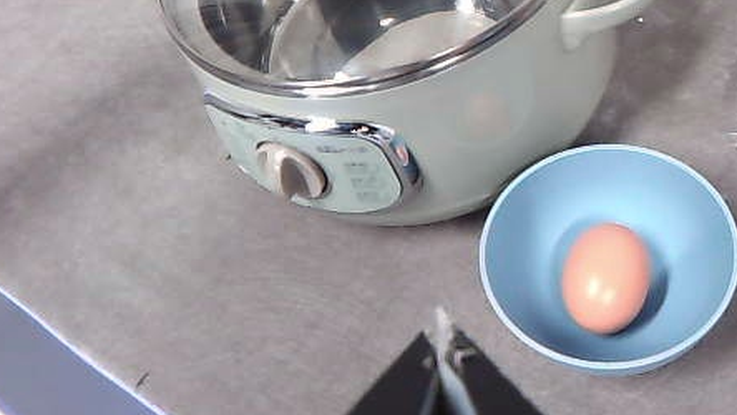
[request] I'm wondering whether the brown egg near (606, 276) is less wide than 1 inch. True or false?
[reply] false
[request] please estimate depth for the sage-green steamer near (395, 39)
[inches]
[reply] 20.4
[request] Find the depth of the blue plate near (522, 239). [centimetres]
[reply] 39.5
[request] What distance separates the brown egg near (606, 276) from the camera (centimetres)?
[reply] 36.8
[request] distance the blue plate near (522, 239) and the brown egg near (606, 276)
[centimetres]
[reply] 5.0
